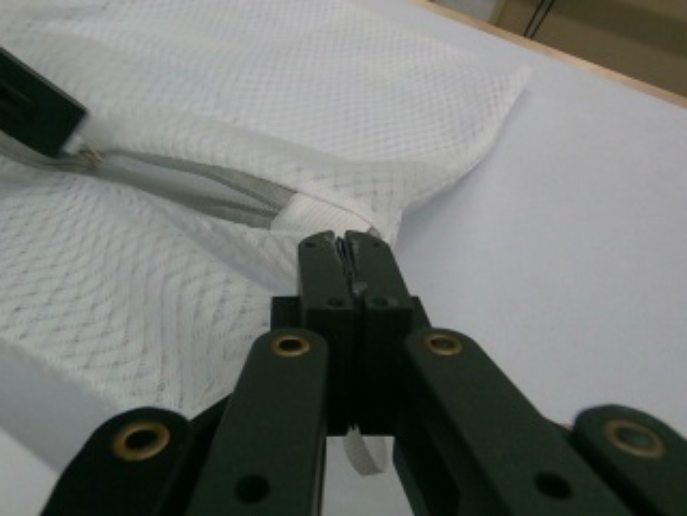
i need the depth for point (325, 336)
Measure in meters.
Around 0.081 meters.
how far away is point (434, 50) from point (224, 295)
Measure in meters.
Estimated: 0.284 meters.
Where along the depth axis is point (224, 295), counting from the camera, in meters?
It's about 0.173 meters away.
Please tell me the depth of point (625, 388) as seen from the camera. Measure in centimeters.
Roughly 18.7 centimeters from the viewpoint.
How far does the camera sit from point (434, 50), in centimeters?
36.5 centimeters or so.
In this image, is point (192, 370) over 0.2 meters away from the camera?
No.
